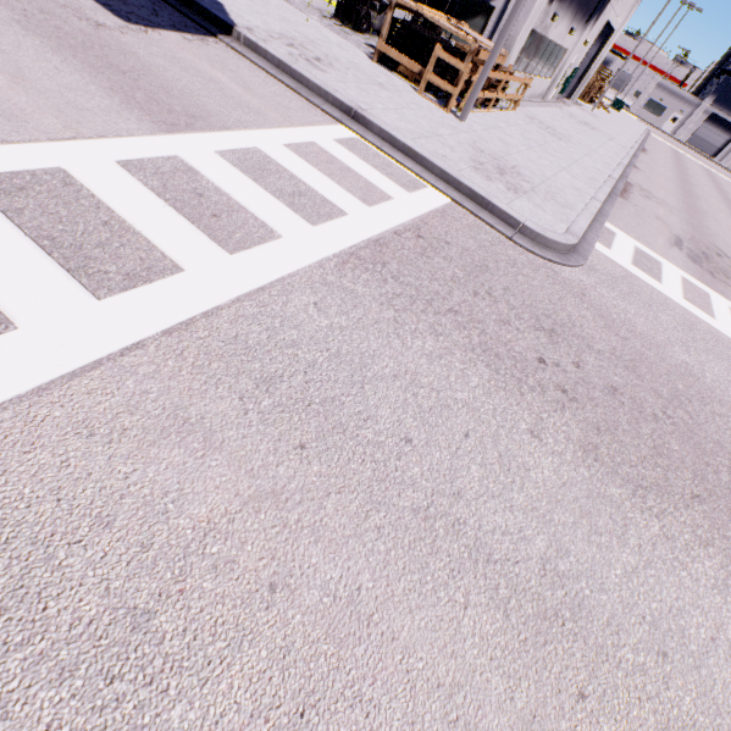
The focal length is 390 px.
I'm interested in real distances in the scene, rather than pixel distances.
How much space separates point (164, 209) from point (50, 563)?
141 inches

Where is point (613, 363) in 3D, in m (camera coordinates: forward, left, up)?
(5.84, -3.69, 0.03)

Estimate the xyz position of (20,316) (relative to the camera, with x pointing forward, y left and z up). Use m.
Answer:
(2.85, 2.53, 0.35)

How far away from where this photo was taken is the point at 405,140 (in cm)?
816

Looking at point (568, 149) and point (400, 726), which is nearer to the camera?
point (400, 726)

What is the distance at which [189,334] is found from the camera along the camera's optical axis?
3.31m

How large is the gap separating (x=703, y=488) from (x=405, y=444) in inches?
155

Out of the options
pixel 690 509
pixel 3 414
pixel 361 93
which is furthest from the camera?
pixel 361 93

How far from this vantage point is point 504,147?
37.4 ft

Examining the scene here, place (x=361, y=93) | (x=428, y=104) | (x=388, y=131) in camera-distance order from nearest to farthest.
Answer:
(x=388, y=131), (x=361, y=93), (x=428, y=104)

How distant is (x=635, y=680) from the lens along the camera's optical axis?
2.78 meters

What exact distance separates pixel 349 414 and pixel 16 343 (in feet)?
8.08

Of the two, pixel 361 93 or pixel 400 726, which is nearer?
pixel 400 726

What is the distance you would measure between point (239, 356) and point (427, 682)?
2667 mm

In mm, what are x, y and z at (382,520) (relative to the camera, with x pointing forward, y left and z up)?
(2864, -125, -1148)

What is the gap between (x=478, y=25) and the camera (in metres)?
15.9

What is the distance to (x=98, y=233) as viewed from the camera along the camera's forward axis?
3680 millimetres

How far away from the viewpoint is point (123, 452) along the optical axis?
2512mm

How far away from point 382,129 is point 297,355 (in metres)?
6.74

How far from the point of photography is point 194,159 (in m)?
5.18

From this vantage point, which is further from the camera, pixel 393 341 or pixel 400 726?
pixel 393 341

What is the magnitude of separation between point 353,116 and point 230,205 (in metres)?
5.14

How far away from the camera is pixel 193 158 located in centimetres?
519
